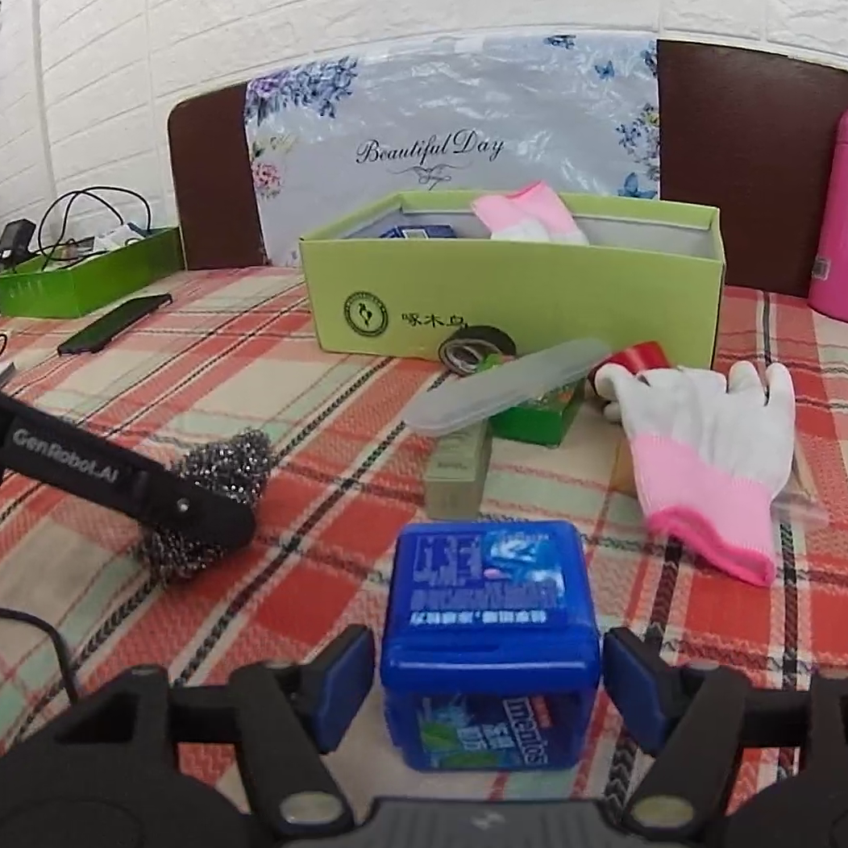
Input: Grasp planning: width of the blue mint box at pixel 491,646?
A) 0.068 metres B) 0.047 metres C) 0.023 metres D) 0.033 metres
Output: B) 0.047 metres
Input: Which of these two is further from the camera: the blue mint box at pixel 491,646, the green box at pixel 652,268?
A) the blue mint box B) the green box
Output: B) the green box
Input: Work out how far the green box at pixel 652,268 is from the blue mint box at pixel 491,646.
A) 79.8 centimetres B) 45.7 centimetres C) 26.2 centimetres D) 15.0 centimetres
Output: C) 26.2 centimetres
